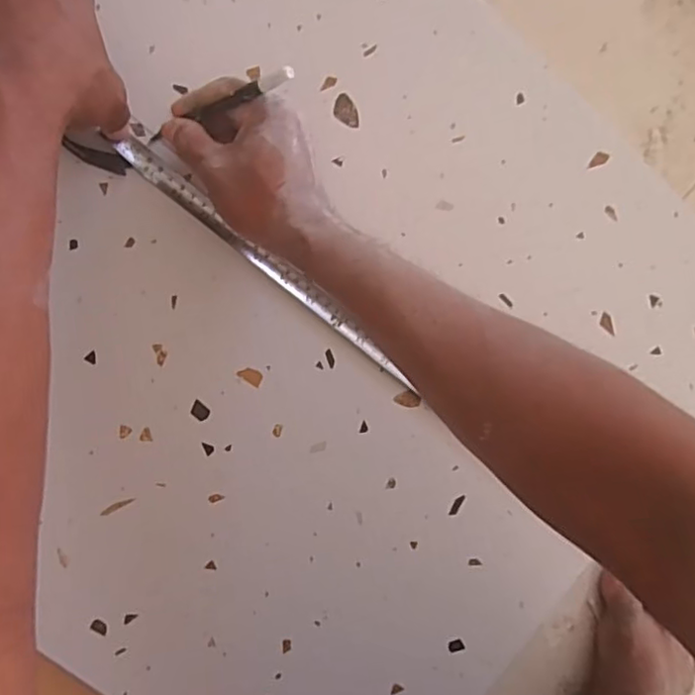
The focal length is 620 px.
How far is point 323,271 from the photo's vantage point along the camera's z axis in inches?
14.54

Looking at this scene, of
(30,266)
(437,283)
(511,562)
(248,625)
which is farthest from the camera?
(511,562)

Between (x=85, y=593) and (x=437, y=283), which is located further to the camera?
(x=85, y=593)

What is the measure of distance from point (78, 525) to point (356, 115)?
1.220ft

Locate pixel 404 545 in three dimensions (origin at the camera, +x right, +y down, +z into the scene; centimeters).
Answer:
(4.3, 16.0, 51.2)

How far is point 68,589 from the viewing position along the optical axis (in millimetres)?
440

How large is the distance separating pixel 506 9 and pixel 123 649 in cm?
57.6

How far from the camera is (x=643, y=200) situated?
1.776 feet

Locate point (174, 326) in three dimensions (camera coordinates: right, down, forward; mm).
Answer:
(-130, -16, 448)

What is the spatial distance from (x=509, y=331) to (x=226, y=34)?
29.8 centimetres

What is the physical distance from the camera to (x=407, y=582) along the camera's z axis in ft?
1.692

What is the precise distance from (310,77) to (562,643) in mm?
516

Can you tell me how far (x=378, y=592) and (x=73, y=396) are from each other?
0.288m

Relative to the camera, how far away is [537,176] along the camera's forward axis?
1.681 feet

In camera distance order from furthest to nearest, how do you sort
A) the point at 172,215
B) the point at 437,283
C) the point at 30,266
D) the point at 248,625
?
the point at 248,625 → the point at 172,215 → the point at 437,283 → the point at 30,266

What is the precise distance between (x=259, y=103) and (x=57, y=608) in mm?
386

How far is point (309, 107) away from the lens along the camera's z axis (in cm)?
45.9

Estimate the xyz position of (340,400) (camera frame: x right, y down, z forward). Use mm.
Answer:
(-8, 41, 486)

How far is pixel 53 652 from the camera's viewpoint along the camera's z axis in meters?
0.441

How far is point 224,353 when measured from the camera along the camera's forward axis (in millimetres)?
461

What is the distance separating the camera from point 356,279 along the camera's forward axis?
36.0 cm

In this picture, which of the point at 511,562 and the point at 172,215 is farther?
the point at 511,562

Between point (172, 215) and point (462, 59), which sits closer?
point (172, 215)
